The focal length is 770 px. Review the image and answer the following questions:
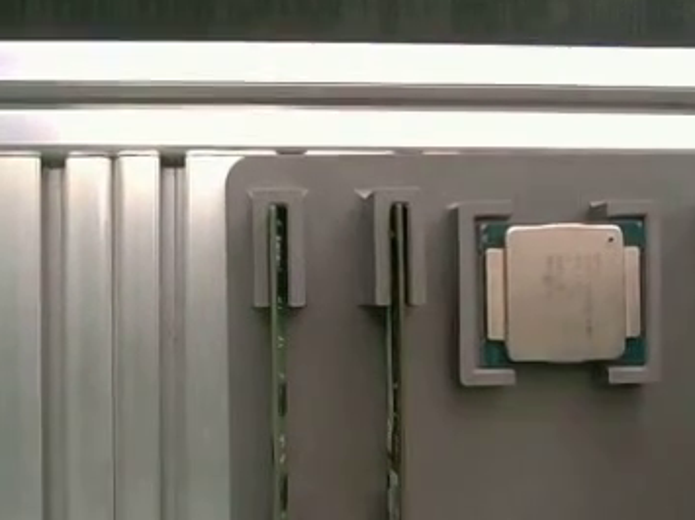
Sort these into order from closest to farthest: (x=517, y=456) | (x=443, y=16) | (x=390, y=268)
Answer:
(x=390, y=268) → (x=517, y=456) → (x=443, y=16)

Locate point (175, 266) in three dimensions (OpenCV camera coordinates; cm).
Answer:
(-5.8, 0.2, 25.5)

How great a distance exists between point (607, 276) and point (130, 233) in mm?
154

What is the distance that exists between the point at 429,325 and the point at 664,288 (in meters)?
0.08

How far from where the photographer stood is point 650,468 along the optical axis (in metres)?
0.26

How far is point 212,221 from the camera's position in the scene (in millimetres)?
254

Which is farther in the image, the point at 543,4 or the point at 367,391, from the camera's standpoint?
the point at 543,4

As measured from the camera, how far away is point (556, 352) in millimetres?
246

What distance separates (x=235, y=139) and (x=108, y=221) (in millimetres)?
51

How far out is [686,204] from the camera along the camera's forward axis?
0.27 m

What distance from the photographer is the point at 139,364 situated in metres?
0.25

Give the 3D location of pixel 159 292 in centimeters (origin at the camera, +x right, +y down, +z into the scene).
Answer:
(-6.3, 1.1, 25.4)

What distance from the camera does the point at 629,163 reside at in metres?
0.27

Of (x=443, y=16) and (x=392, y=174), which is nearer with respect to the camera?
(x=392, y=174)

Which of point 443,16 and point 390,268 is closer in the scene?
point 390,268

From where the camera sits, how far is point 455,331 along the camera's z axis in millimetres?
253

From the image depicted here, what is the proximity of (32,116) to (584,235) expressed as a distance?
0.599 ft

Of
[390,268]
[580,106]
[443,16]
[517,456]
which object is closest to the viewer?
[390,268]

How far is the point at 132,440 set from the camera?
0.25 m

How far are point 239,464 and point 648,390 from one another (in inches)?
5.43

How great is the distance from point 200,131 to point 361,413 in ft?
0.35

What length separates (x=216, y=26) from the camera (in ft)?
3.59

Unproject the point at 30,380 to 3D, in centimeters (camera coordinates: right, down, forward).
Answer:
(-10.5, 4.0, 24.6)
